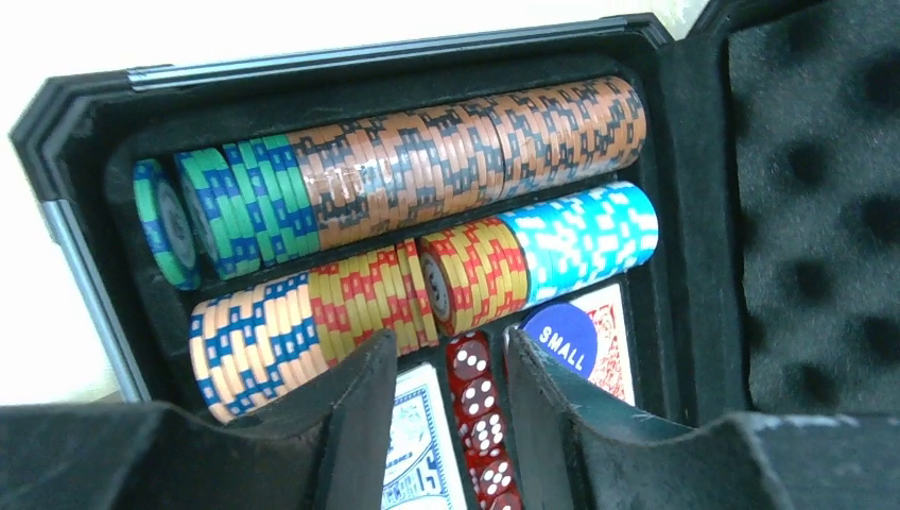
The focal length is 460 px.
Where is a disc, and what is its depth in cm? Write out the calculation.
Pixel: (160, 213)
Endpoints: (144, 161), (187, 289)
Size in pixels = √((187 − 144)² + (289 − 161)²) = 135 px
Real size ≈ 3.6 cm
Distance from the camera = focal length × real size ÷ size in pixels = 460 × 3.6 ÷ 135 = 12.3 cm
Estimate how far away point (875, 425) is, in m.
0.033
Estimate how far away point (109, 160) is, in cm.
11.7
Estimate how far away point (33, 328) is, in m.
0.148
